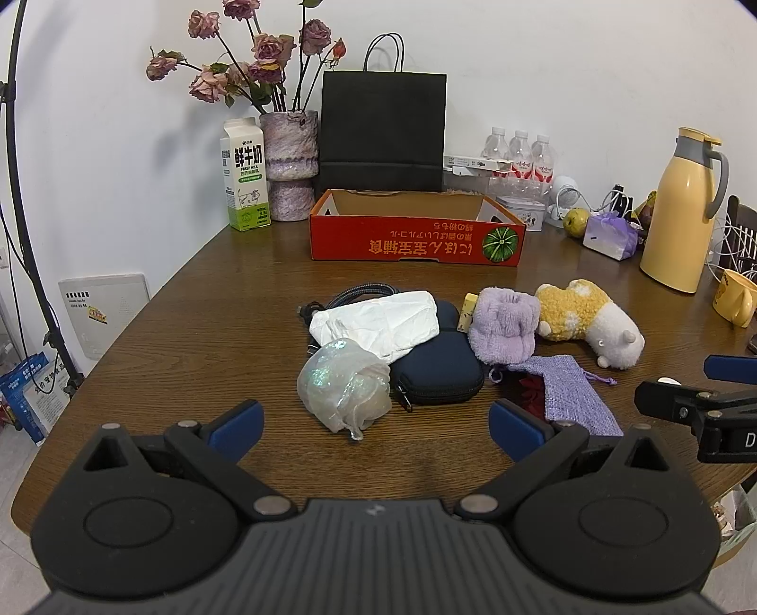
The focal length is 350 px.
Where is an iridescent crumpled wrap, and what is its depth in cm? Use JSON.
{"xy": [343, 386], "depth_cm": 21.7}
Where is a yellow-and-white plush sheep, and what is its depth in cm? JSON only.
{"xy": [587, 322], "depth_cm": 32.4}
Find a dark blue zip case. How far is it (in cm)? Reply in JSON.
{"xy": [438, 376], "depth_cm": 26.6}
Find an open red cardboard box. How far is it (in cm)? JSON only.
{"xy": [417, 239], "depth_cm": 51.0}
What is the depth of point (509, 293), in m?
0.320
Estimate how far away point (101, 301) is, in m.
0.905
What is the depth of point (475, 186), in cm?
72.0
